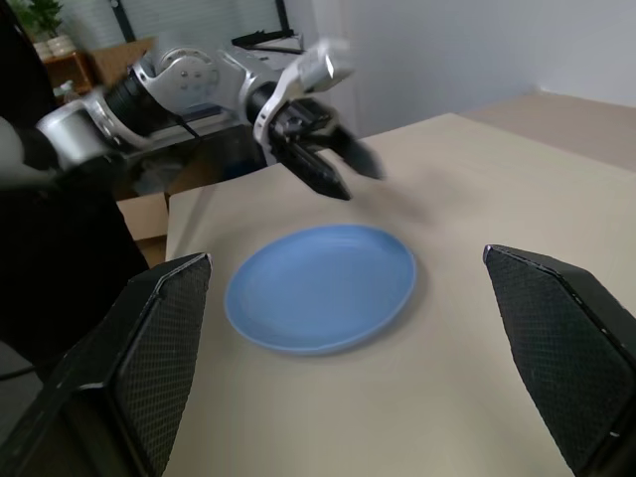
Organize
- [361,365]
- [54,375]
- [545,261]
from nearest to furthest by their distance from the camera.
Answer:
[54,375] < [545,261] < [361,365]

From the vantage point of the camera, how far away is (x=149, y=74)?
0.36 m

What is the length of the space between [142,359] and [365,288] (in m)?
0.32

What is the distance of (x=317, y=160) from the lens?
348 mm

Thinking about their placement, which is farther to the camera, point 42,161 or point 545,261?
point 42,161

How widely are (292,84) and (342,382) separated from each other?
25.6cm

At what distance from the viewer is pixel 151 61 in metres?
0.36

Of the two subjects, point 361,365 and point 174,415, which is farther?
point 361,365

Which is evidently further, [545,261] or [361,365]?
[361,365]

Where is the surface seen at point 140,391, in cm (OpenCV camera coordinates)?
(-2.7, 2.4, 6.1)

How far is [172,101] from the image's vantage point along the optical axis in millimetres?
383

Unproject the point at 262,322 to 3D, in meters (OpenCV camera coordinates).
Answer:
(-0.047, 0.078, 0.363)

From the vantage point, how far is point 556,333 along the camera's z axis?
73 millimetres

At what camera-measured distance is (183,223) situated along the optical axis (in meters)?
0.62

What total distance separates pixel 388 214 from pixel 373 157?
114 mm

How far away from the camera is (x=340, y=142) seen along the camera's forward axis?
39.3cm

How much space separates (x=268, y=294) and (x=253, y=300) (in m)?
0.02

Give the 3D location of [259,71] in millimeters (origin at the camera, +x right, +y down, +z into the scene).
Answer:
(-54, -168, 388)

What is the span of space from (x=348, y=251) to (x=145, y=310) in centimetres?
36.5

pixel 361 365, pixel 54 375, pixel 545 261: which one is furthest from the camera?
pixel 361 365

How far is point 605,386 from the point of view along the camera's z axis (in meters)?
0.06

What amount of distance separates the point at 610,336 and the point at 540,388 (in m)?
0.02

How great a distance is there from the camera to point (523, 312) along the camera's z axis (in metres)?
0.09
